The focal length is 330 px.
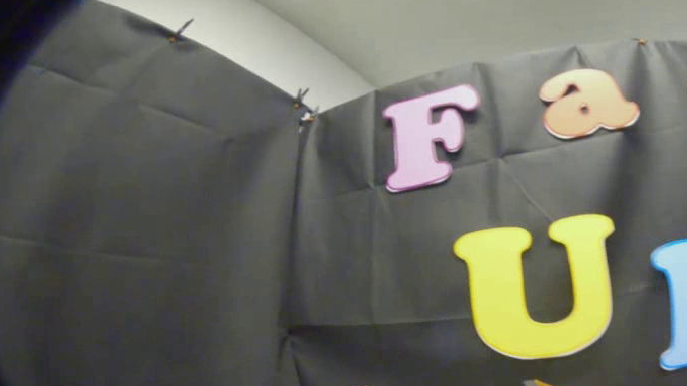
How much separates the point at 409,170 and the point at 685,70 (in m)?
0.99

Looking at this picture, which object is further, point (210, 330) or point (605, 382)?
point (210, 330)

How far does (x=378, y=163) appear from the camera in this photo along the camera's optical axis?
1.01 metres

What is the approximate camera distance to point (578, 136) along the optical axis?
663 mm

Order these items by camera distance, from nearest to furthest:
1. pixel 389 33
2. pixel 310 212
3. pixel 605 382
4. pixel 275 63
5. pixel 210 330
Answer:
pixel 605 382, pixel 210 330, pixel 310 212, pixel 275 63, pixel 389 33

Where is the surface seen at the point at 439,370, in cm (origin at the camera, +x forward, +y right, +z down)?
(63.3, 20.4, 48.0)

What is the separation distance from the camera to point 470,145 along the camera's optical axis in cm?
84.9

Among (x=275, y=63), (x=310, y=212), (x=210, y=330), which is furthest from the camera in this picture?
(x=275, y=63)

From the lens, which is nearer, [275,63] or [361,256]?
[361,256]

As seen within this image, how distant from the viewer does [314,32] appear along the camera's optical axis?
2307 mm

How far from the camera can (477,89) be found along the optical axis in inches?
36.34

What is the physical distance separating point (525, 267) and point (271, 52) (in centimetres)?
207.6

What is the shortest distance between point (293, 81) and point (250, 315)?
1.75 meters

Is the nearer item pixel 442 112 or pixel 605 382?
pixel 605 382

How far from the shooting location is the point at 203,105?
2.981ft

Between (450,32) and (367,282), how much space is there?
2232 mm

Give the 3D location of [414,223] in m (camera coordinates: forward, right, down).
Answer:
(0.840, 0.190, 0.093)

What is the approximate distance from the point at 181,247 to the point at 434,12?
7.439ft

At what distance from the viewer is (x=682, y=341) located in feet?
1.02

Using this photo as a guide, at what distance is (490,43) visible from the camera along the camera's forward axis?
6.842 feet

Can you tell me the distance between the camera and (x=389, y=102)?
43.62 inches

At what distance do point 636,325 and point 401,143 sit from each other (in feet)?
2.83

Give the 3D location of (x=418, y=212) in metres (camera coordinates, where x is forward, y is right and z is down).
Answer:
(0.846, 0.202, 0.059)
